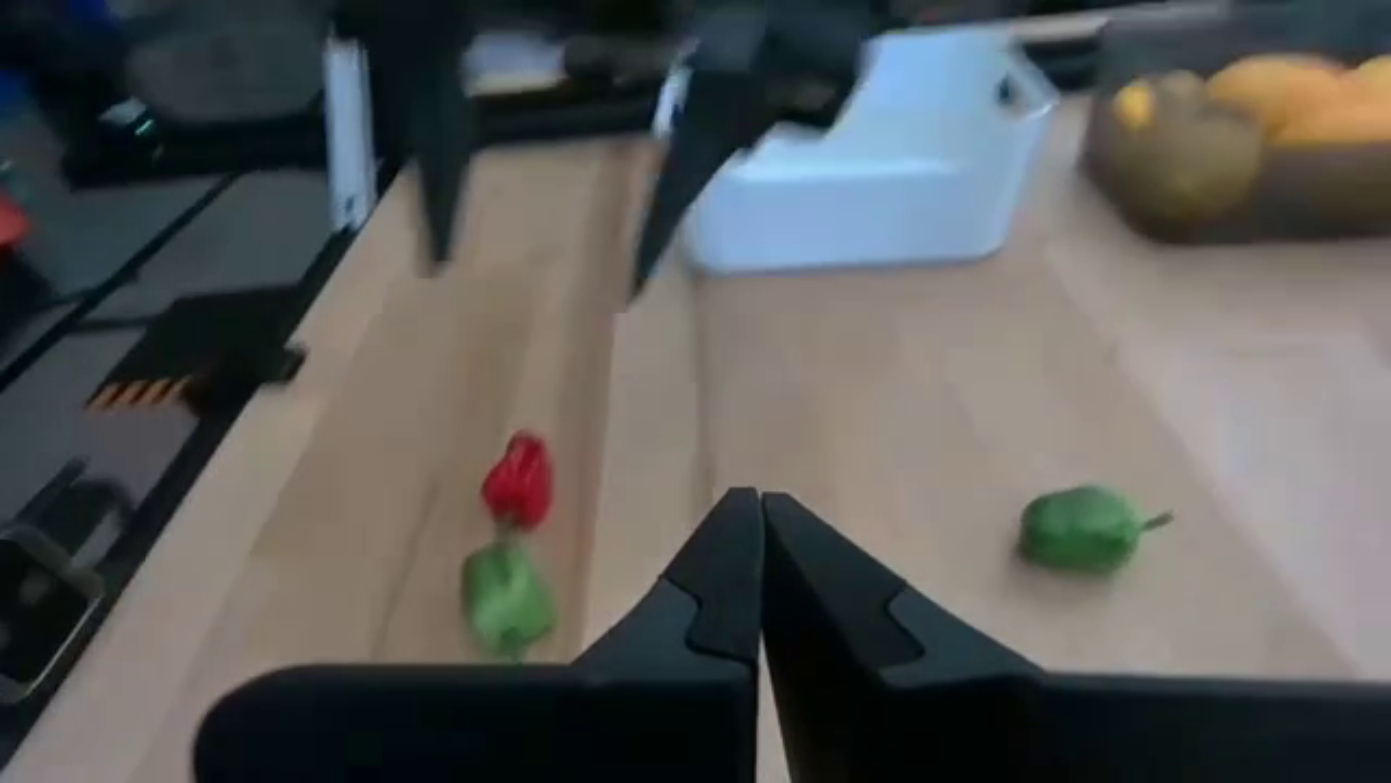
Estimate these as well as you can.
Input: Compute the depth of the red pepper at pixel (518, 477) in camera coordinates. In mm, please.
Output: Somewhere near 268 mm.
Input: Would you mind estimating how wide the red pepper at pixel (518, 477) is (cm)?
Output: Close to 2.6 cm.
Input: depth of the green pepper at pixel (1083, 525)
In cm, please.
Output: It's 23.1 cm away.
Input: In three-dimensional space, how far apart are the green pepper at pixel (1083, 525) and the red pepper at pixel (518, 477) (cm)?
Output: Approximately 19.9 cm.
